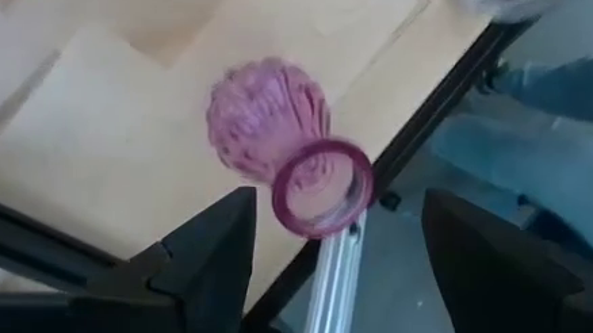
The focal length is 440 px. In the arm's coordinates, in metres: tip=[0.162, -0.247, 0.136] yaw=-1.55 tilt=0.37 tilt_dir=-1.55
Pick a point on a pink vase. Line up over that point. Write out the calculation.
Pink vase: at (268, 111)
Spot straight below the gripper: (291, 148)
Error right in the image ≈ 0.005 m, ignoring height (the point only appears left of the landing spot because of the viewpoint)
Error up in the image ≈ -0.001 m
Image right, in the arm's axes = (cos(yaw), sin(yaw)) = (cos(-1.55), sin(-1.55)) = (0.021, -1.000)
Image up, in the arm's axes = (-sin(yaw), cos(yaw)) = (1.000, 0.021)
Move = error right · image right + error up · image up = 0.005 · (0.021, -1.000) + (-0.001) · (1.000, 0.021) = (-0.001, -0.005) m
Target = tip + move = (0.162, -0.247) + (-0.001, -0.005) = (0.161, -0.252) m
Length of the move = √((-0.001)² + (-0.005)²) = 0.005 m
Lined up already (within 0.02 m)? 0.005 < 0.02, so yes
